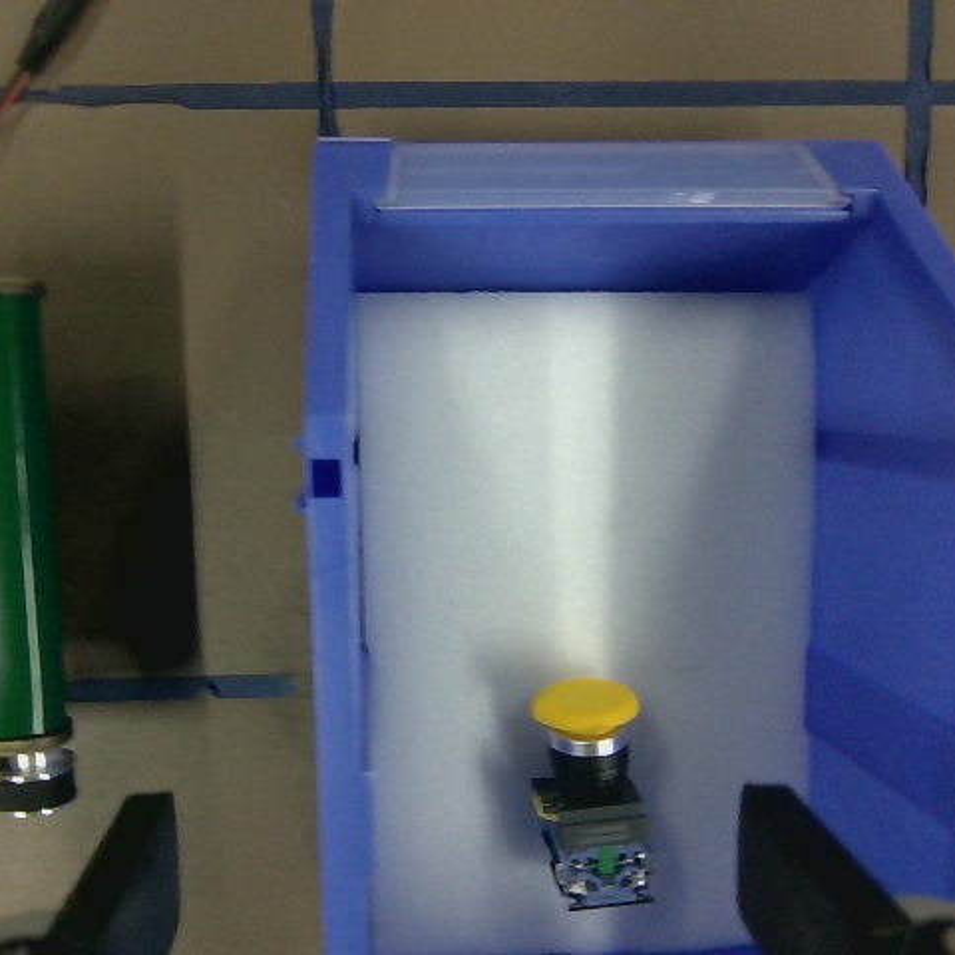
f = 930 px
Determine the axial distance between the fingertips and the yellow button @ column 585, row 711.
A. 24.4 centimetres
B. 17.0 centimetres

B

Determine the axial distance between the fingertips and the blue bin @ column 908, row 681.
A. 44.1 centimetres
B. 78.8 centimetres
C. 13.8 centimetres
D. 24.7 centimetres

C

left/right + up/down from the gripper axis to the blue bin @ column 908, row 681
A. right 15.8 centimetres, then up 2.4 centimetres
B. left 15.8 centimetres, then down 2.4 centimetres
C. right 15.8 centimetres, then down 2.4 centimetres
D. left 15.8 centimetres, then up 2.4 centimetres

C

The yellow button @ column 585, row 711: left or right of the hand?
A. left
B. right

B

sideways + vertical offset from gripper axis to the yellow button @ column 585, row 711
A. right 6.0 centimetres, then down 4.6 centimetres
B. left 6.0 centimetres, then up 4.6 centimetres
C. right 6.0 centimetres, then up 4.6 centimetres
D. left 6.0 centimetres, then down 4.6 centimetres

A

